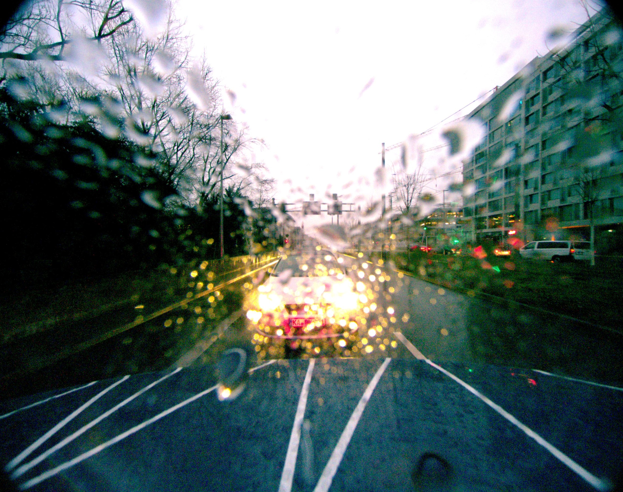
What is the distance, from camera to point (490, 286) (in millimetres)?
7648

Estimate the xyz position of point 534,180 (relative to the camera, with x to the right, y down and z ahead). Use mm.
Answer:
(38221, -11243, 37682)

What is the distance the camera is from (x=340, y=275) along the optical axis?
17.8ft

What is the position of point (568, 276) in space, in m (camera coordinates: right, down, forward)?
(10.97, 1.30, 9.36)

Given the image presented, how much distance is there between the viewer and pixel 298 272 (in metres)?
6.41

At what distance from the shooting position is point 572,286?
23.5 ft

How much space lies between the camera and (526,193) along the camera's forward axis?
3908 cm

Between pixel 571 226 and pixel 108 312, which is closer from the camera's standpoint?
pixel 108 312

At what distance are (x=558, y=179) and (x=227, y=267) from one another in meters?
49.4

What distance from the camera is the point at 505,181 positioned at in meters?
45.8

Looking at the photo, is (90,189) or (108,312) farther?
(90,189)

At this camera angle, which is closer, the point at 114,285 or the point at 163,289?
the point at 114,285

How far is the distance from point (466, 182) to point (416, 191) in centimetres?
5713

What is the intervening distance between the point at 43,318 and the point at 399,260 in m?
20.5

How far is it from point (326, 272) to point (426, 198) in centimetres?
1104

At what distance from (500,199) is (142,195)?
6121 centimetres

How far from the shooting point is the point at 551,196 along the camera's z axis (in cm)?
3571

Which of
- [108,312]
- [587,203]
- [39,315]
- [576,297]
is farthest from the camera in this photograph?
[587,203]

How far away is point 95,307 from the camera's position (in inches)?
187

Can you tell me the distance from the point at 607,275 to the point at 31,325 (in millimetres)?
18443

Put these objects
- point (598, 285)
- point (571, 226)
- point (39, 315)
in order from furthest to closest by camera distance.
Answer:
point (571, 226), point (598, 285), point (39, 315)

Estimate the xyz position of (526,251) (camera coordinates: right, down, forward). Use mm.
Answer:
(19239, 534, 19710)

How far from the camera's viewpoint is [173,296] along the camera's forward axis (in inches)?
279
